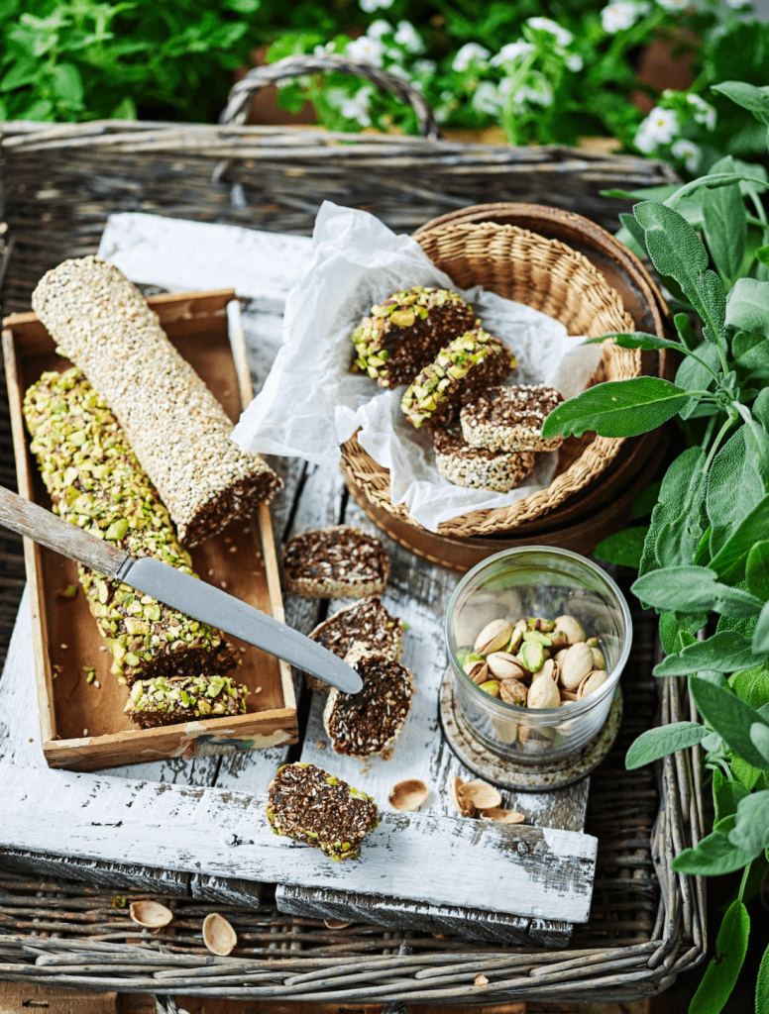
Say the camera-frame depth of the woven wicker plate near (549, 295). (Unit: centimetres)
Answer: 69.9 cm
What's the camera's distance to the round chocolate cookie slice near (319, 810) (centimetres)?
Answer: 60.8 cm
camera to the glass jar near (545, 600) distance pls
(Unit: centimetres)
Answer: 66.2 cm
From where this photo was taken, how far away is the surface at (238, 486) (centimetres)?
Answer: 64.9 cm
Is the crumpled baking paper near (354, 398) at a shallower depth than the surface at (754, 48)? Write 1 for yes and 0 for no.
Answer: 1
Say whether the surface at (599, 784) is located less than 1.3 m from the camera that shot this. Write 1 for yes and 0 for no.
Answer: 1
